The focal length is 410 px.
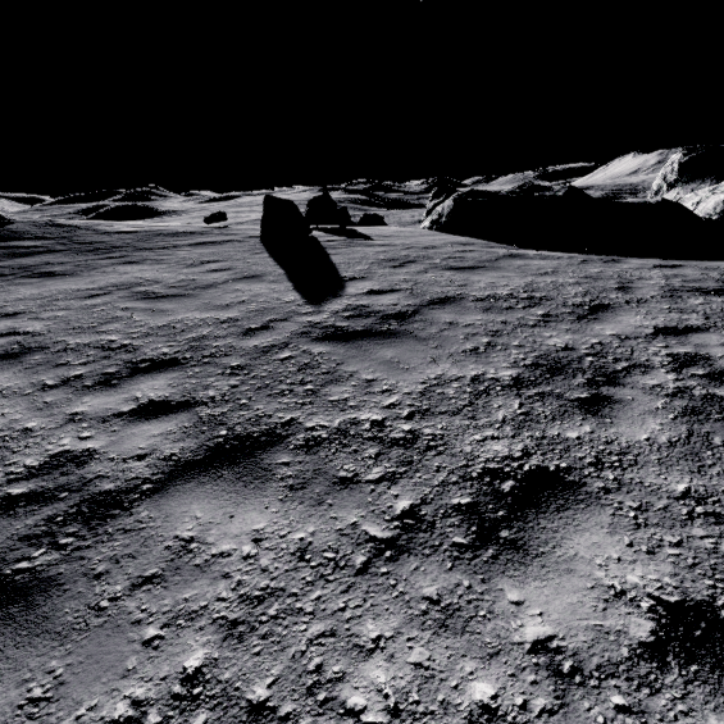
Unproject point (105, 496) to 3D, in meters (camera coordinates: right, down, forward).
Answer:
(-1.75, 0.92, 2.81)

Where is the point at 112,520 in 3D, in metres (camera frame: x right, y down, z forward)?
(-1.58, 1.00, 2.60)

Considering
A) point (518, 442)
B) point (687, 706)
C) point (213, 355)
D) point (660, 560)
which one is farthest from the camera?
point (213, 355)

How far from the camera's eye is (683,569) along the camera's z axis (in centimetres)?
206

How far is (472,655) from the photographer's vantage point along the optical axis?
1756mm

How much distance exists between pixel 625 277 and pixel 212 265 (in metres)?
8.48

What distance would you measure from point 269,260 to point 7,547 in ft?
26.6

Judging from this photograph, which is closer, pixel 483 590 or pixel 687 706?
pixel 687 706

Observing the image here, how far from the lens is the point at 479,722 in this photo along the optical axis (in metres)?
1.54

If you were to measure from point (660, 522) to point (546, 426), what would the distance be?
3.42 feet

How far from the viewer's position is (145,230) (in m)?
16.6

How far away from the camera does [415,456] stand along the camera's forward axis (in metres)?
3.01

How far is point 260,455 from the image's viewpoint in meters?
3.13

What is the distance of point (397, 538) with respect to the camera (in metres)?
2.34

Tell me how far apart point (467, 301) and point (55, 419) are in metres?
5.25

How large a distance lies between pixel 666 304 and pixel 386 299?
13.2 ft

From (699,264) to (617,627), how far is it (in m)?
9.33

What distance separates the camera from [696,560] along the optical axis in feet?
6.89

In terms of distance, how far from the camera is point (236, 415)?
12.1 ft

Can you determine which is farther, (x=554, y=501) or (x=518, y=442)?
(x=518, y=442)

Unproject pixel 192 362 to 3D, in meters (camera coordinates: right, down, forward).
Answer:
(-1.96, 0.00, 4.77)

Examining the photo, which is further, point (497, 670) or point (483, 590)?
point (483, 590)

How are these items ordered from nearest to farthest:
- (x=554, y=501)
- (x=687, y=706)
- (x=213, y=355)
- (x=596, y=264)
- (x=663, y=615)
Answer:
(x=687, y=706), (x=663, y=615), (x=554, y=501), (x=213, y=355), (x=596, y=264)
